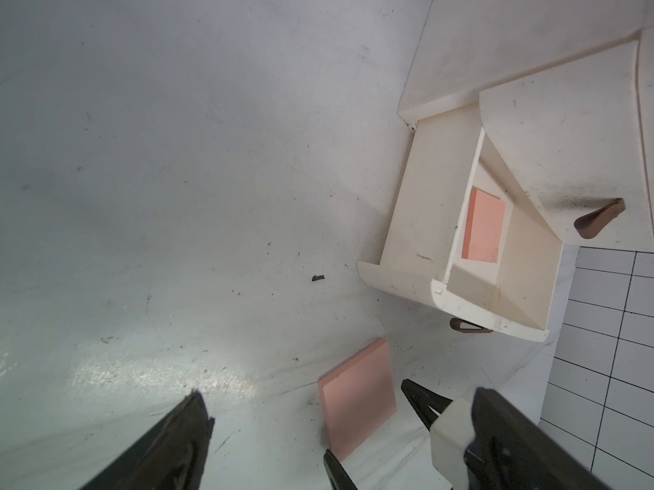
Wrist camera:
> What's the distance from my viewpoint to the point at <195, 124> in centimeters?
About 15.7 centimetres from the camera.
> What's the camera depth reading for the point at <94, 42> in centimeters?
Maybe 12.9 centimetres.
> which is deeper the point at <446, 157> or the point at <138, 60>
The point at <446, 157> is further.
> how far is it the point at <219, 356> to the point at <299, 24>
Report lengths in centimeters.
21.2 centimetres or so.
